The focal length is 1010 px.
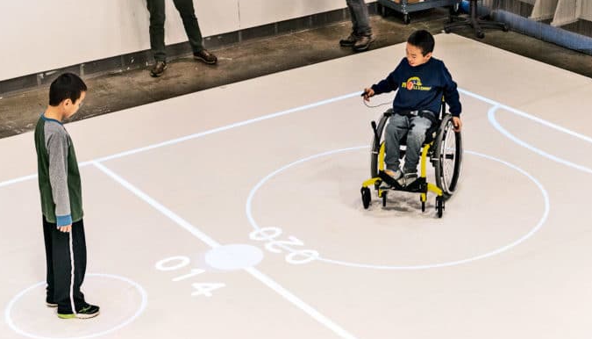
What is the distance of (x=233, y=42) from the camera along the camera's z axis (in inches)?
383

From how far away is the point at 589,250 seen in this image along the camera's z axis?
573 centimetres

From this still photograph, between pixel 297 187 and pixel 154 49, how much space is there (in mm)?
2870

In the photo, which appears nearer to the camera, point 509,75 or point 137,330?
point 137,330

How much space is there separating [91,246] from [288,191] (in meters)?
1.35

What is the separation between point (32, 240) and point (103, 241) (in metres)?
0.45

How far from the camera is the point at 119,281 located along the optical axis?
18.4 feet

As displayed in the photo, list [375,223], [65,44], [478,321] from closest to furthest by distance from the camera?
[478,321], [375,223], [65,44]

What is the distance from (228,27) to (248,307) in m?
4.78

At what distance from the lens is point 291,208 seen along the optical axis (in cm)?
635

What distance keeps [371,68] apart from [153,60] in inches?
79.8

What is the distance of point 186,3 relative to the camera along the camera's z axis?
889 cm

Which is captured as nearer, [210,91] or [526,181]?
[526,181]

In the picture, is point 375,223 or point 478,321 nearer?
point 478,321

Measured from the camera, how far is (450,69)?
8.71m

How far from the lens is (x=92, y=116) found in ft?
26.5

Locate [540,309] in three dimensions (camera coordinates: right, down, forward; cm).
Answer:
(125, 72, 519)

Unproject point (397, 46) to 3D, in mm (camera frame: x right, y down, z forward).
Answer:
(942, -1133, 9376)

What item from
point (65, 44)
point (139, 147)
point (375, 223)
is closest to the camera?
point (375, 223)

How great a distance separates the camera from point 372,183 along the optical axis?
6167mm

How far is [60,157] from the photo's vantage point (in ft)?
15.9

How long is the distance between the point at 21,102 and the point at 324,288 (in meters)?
4.09

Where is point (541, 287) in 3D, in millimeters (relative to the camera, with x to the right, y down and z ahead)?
(1307, 628, 5389)
